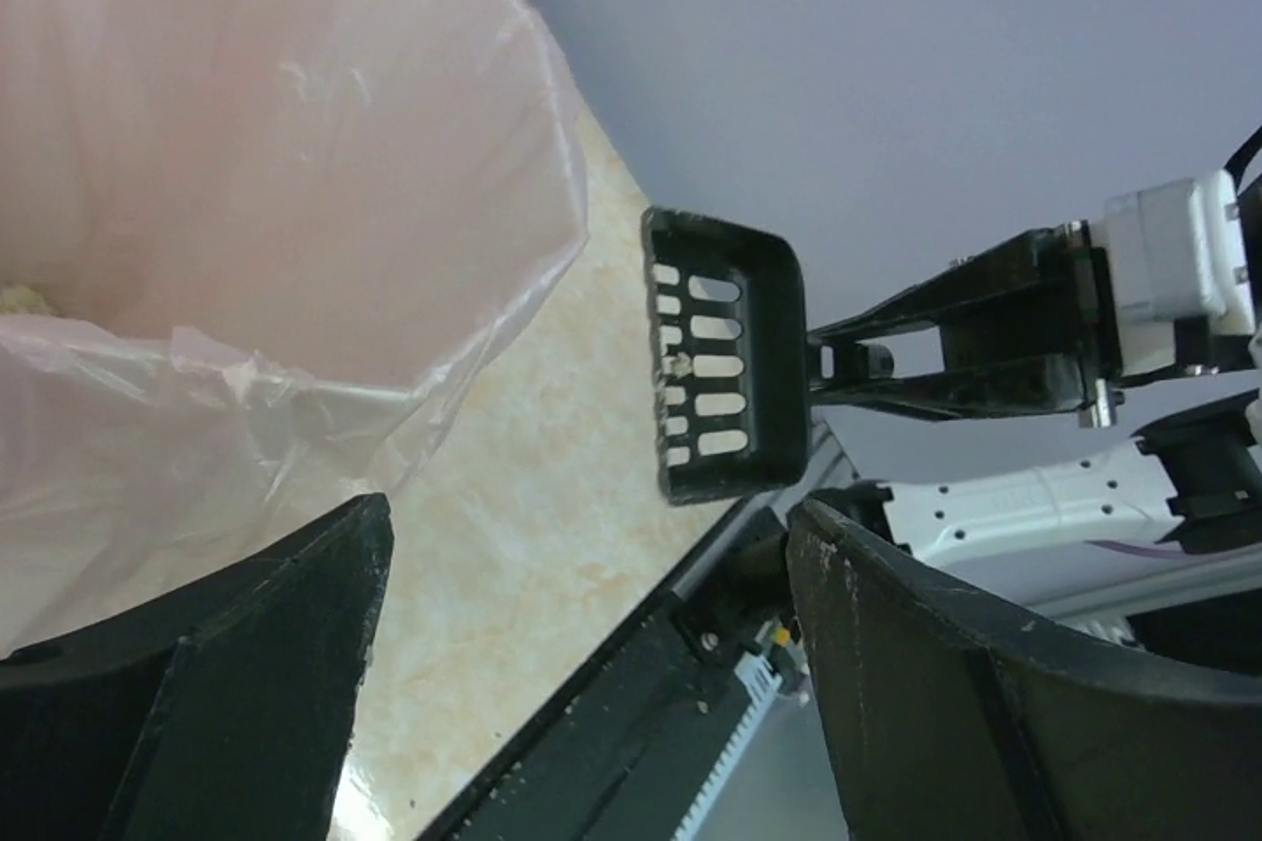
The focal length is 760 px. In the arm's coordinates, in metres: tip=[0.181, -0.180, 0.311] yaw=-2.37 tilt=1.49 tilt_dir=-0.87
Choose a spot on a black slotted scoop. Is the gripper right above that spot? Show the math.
Black slotted scoop: pixel (726, 307)
Spot straight below the gripper: (170, 748)
Gap right in the image: about 0.094 m
Gap up in the image: about 0.131 m
Image right, in the arm's axes = (cos(yaw), sin(yaw)) = (cos(-2.37), sin(-2.37)) = (-0.717, -0.697)
Image up, in the arm's axes = (-sin(yaw), cos(yaw)) = (0.697, -0.717)
Move = gap right * image right + gap up * image up = 0.094 * (-0.717, -0.697) + 0.131 * (0.697, -0.717) = (0.024, -0.159) m
Target = tip + move = (0.181, -0.180) + (0.024, -0.159) = (0.205, -0.339) m
Length of the move = sqrt(0.024^2 + (-0.159)^2) = 0.161 m
Lined up (within 0.02 m)? 0.161 >= 0.02, so no
